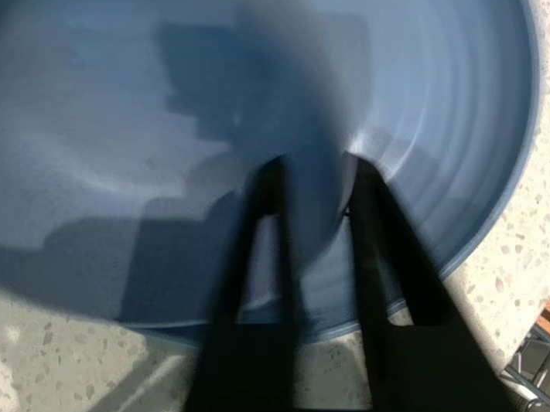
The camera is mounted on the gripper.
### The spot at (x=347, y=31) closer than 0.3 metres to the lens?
yes

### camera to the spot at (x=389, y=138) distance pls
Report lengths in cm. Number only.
19.4

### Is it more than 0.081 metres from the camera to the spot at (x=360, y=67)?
yes

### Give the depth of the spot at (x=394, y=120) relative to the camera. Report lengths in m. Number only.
0.194

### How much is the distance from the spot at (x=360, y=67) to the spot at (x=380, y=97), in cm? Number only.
1.4

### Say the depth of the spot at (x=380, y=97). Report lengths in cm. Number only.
19.6

